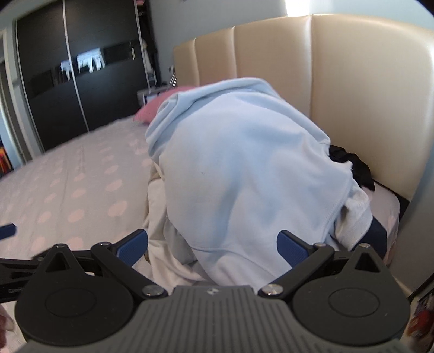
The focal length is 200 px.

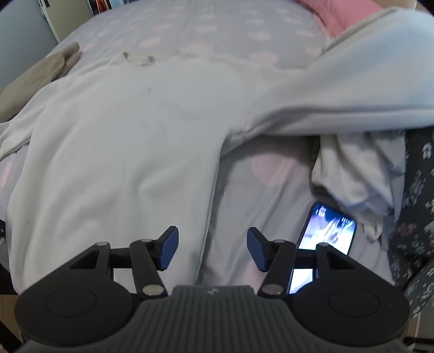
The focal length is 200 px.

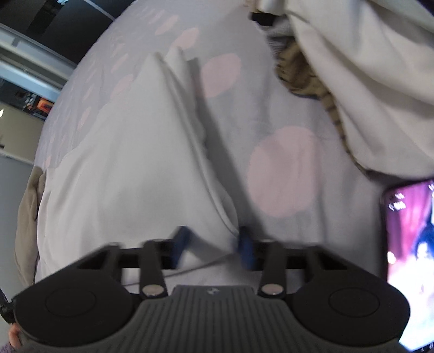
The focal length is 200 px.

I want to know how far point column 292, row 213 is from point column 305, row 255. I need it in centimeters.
6.4 centimeters
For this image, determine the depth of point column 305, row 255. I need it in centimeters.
8.1 centimeters
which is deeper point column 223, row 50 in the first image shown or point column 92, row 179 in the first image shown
point column 223, row 50 in the first image shown
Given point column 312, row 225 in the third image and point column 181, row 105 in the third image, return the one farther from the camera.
point column 181, row 105 in the third image
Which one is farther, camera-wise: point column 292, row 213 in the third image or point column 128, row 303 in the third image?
point column 292, row 213 in the third image
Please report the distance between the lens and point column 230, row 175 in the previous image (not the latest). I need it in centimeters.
24.5 centimeters
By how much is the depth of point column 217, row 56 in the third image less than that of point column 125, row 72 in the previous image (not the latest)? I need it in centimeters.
15.9 centimeters
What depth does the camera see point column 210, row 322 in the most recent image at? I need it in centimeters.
4.2 centimeters
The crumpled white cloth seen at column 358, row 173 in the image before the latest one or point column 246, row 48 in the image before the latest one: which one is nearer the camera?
the crumpled white cloth seen at column 358, row 173 in the image before the latest one
